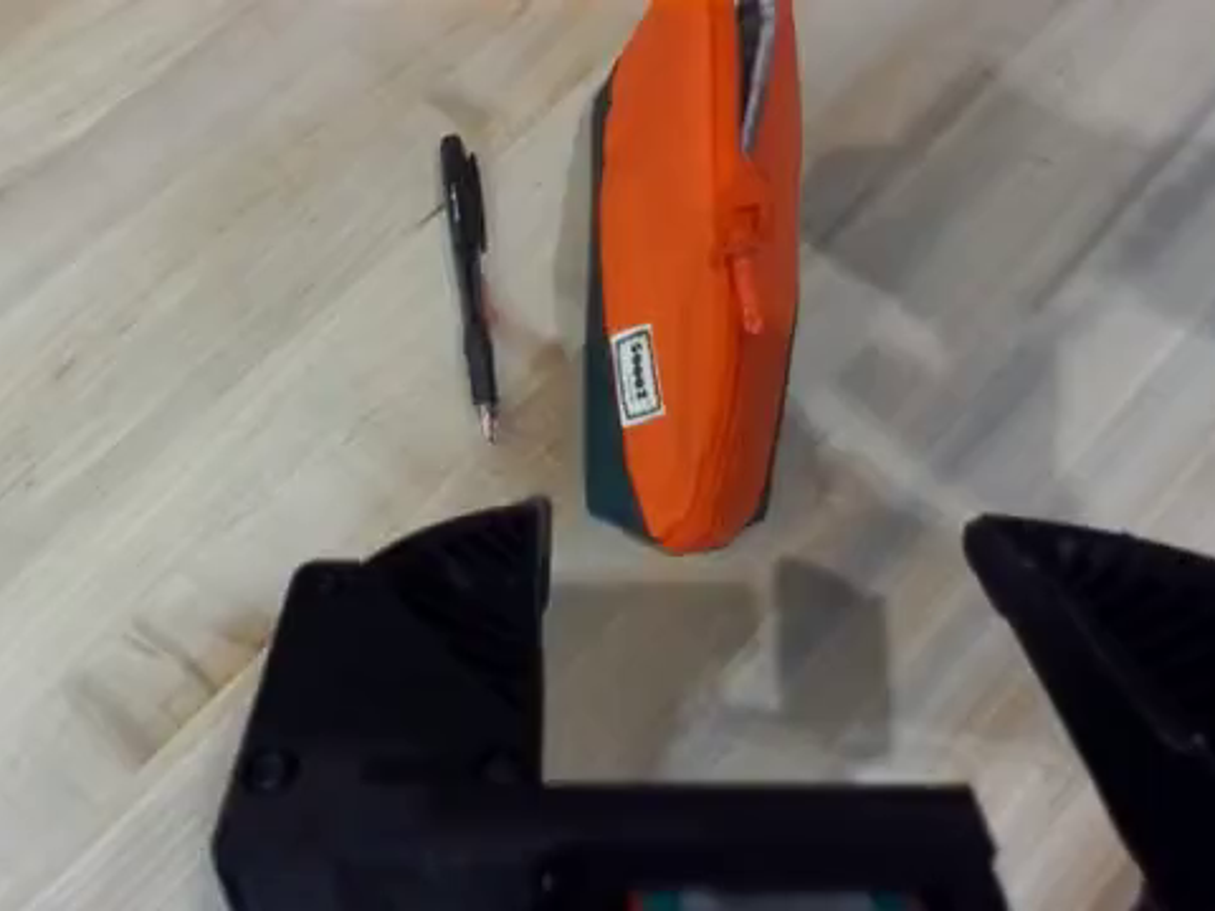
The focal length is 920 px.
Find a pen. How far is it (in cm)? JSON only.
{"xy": [469, 274], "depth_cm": 40.2}
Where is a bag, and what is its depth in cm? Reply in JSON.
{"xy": [687, 279], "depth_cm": 32.7}
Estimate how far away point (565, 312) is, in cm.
40.8
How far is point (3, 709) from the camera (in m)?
0.355
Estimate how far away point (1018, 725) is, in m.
0.377
